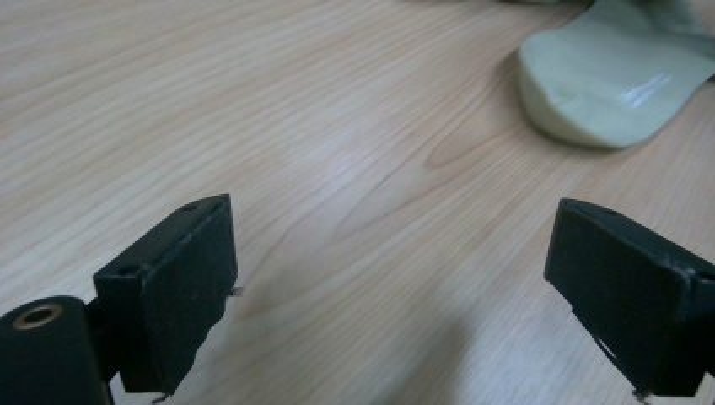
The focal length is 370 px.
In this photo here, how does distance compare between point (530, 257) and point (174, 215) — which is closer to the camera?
point (174, 215)

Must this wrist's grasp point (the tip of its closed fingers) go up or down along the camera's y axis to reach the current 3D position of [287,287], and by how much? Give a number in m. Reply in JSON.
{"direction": "down", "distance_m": 0.019}

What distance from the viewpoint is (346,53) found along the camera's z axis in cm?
17.8

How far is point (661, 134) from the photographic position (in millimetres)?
182

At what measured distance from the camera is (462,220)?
13.6cm

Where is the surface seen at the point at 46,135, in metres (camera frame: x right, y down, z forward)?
(-0.111, -0.024, 0.129)

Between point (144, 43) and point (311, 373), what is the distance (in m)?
0.16

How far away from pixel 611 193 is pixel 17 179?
0.22 metres

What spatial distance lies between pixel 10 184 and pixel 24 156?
12mm

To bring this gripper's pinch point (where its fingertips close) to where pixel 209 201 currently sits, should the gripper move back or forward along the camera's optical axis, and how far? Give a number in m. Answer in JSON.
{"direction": "back", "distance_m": 0.027}

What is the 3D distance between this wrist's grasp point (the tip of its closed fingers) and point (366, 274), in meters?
0.02

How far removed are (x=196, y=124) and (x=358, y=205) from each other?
0.07 metres

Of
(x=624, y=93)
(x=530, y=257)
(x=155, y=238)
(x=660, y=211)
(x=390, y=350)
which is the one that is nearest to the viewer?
(x=155, y=238)

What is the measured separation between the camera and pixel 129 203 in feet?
0.39

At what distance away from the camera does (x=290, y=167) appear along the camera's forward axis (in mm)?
137

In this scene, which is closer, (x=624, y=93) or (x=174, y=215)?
(x=174, y=215)

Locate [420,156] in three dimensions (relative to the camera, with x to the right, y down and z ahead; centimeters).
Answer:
(2.6, -1.9, 15.0)

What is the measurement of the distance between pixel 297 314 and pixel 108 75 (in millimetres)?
126

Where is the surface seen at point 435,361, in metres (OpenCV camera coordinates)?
(0.023, 0.047, 0.108)

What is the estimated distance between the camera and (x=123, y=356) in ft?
0.20

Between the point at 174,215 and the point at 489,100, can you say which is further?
the point at 489,100

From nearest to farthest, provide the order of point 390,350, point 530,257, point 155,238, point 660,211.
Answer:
1. point 155,238
2. point 390,350
3. point 530,257
4. point 660,211

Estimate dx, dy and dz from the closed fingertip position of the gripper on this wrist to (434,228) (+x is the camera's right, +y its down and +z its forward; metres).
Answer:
(0.018, 0.002, 0.019)

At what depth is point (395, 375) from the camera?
10.4cm

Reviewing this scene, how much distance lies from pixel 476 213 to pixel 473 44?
109 millimetres

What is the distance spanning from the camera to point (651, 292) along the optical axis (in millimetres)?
64

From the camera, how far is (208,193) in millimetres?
127
